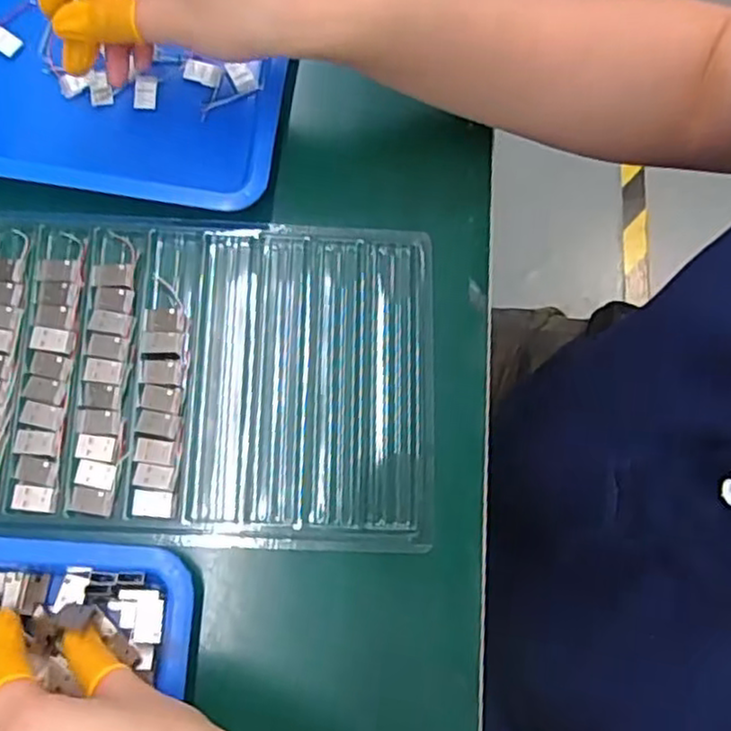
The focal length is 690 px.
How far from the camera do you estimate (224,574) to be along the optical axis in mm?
324

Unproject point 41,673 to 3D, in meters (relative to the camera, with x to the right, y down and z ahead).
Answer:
(-0.144, 0.137, 0.294)

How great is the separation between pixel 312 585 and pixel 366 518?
0.042m

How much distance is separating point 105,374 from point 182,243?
79mm

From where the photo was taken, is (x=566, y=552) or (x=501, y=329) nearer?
(x=566, y=552)

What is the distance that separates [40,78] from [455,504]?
318 mm

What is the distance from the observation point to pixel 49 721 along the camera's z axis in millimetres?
227

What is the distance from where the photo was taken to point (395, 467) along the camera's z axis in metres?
0.344

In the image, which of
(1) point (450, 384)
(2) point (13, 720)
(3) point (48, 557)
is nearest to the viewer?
(2) point (13, 720)

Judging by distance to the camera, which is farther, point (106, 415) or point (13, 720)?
point (106, 415)

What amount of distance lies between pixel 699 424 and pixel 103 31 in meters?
0.293

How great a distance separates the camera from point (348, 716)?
321 millimetres

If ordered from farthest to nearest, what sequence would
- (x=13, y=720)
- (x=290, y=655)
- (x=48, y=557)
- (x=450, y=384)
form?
(x=450, y=384), (x=290, y=655), (x=48, y=557), (x=13, y=720)

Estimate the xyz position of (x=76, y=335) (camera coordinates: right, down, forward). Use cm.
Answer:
(-14.5, -1.5, 33.7)

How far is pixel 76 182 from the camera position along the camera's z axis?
0.339m

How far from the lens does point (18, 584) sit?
0.305 metres

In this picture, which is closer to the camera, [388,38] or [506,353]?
[388,38]

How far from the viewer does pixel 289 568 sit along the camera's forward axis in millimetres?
330

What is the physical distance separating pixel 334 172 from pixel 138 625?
0.891ft

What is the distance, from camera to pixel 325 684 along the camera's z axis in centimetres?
32.4

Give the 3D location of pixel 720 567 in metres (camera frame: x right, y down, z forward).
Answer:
(0.106, 0.061, 0.217)

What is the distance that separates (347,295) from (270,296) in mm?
41

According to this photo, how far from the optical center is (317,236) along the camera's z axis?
36.6 centimetres
